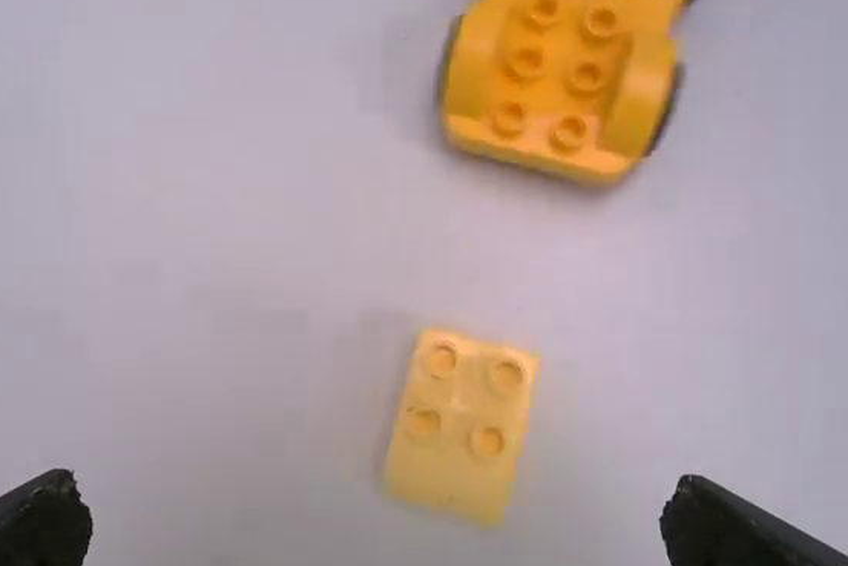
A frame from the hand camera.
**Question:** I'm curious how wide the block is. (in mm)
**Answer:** 32

